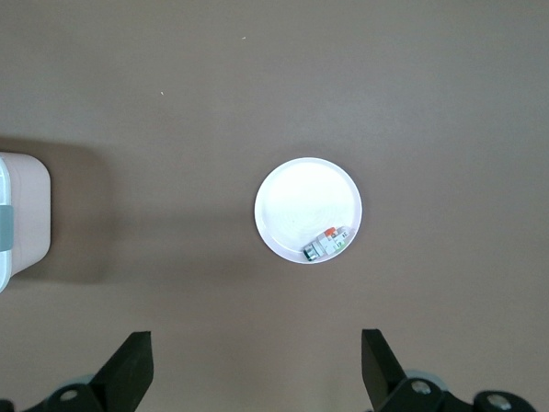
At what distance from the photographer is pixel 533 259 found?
2.056 feet

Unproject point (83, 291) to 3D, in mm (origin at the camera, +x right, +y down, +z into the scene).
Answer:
(-357, 159, 665)

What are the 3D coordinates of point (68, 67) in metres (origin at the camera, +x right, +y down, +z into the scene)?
(-0.354, -0.238, 0.614)

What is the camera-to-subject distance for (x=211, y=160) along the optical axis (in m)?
0.625

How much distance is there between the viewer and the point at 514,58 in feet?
1.917

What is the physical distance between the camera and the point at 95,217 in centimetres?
64.6

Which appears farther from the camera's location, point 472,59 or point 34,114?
point 34,114

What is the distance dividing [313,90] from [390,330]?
456 mm

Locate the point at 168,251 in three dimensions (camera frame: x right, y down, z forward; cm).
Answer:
(-19.2, 8.3, 64.9)

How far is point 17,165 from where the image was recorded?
21.75 inches

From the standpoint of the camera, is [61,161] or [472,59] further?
[61,161]

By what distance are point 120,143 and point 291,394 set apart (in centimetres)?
56.5

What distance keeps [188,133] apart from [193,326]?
1.158 feet

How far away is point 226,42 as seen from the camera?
0.599 m

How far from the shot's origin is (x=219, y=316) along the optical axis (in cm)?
66.1

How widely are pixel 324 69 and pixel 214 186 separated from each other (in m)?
0.274

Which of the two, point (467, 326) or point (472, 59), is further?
point (467, 326)

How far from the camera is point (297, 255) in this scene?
0.630 meters

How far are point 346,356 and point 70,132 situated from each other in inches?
25.34

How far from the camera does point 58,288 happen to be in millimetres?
666

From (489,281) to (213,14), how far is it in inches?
26.54
